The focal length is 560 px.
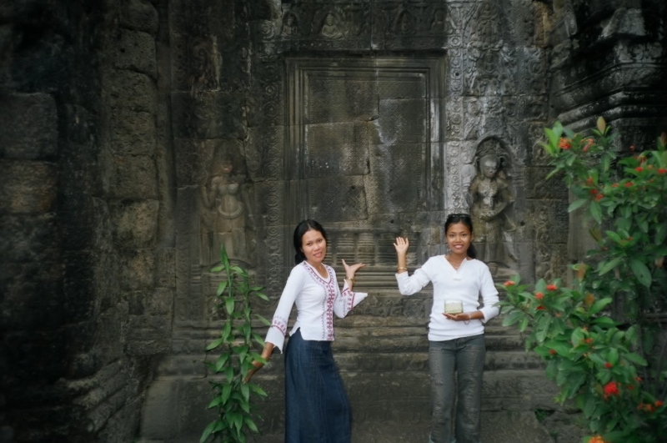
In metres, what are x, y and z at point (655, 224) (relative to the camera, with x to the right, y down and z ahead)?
(1.69, 0.01, 2.96)

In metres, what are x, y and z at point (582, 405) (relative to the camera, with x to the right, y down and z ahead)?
(1.30, 0.95, 2.94)

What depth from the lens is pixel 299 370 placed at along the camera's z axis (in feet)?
11.2

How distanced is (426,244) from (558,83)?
185cm

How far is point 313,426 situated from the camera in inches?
133

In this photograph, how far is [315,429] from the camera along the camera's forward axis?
337cm

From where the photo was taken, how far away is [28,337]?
3.65 metres

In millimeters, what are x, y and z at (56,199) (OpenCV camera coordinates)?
(-1834, -143, 3734)

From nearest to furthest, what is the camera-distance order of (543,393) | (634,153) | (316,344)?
(316,344)
(634,153)
(543,393)

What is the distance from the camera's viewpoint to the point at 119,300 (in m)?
4.70

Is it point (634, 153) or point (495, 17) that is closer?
point (634, 153)

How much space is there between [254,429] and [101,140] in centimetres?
244

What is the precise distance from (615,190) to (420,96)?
2.53 m

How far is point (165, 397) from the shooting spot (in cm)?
483

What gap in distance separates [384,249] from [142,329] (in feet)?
7.40

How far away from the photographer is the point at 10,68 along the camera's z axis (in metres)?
3.66

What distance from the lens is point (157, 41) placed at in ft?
16.4

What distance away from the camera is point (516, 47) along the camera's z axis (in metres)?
5.16

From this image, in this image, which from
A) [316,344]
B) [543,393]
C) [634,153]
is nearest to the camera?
[316,344]

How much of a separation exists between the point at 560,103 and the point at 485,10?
108 centimetres

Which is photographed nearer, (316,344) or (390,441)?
(316,344)

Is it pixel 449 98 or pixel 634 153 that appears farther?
pixel 449 98

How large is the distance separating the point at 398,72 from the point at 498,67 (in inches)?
35.9
